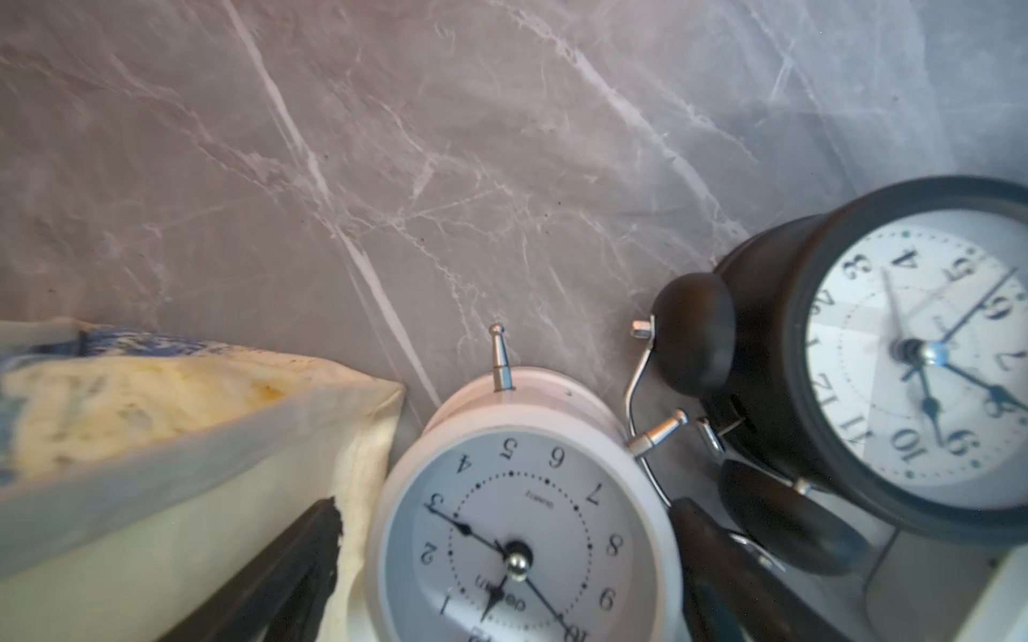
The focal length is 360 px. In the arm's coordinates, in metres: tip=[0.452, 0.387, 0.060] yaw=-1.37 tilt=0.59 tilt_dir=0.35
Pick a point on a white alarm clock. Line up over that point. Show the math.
White alarm clock: pixel (523, 544)
Spot straight below the gripper: (506, 519)
Offset right in the image ≈ 0.004 m
Offset up in the image ≈ -0.004 m
Image right, in the arm's axes = (cos(yaw), sin(yaw)) = (cos(-1.37), sin(-1.37)) = (0.199, -0.980)
Image up, in the arm's axes = (-sin(yaw), cos(yaw)) = (0.980, 0.199)
Move = offset right · image right + offset up · image up = 0.004 · (0.199, -0.980) + (-0.004) · (0.980, 0.199) = (-0.003, -0.005) m
Goal = tip + move = (0.452, 0.387) + (-0.003, -0.005) = (0.449, 0.382) m
Distance to move = √((-0.003)² + (-0.005)²) = 0.006 m
Lined up already (within 0.02 m)? 0.006 < 0.02, so yes
